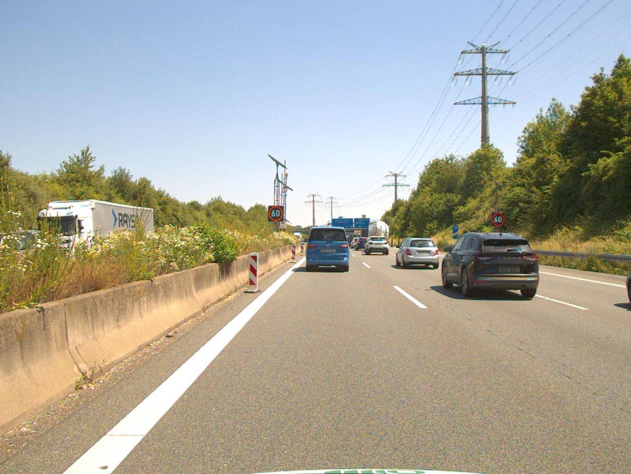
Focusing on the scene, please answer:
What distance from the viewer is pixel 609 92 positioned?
46.4m

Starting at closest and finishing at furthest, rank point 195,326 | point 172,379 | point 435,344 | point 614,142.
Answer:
point 172,379 → point 435,344 → point 195,326 → point 614,142

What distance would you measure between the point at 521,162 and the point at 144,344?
61282 mm

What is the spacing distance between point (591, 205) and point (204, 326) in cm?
4008

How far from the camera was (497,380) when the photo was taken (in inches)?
266

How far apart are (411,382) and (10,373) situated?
12.5 feet

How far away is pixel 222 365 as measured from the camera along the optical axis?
7468 millimetres

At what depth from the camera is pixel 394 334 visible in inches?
389

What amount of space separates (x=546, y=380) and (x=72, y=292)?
17.6 feet

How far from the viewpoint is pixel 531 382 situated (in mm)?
6687

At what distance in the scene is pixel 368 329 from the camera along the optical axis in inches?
419

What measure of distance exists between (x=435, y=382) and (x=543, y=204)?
47.6m

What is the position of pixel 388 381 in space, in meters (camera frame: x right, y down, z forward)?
(0.78, 1.46, 6.75)

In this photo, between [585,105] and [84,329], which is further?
[585,105]

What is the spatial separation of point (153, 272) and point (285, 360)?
10.8ft

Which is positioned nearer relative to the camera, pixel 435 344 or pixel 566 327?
pixel 435 344

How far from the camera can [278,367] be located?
7.47 metres

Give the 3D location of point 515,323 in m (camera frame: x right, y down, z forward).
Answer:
(3.56, 1.46, 11.22)

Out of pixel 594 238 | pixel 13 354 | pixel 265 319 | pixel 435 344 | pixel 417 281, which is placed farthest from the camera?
pixel 594 238

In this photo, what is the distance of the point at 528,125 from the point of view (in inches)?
2833

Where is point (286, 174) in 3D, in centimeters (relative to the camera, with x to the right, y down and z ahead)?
(-234, -489, 5260)

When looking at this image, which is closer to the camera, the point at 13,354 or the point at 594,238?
the point at 13,354

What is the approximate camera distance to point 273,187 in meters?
47.8
